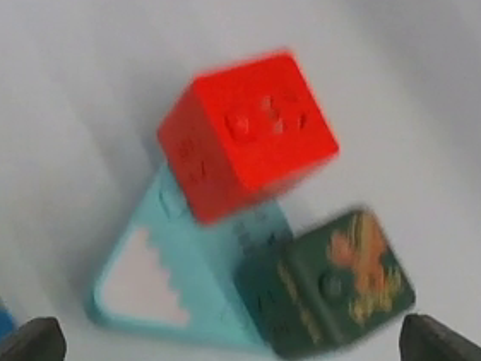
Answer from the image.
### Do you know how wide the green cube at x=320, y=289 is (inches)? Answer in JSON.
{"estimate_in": 2.1}

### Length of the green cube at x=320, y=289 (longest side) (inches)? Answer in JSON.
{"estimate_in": 3.0}

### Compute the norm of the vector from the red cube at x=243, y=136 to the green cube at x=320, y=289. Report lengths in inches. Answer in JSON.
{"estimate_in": 3.0}

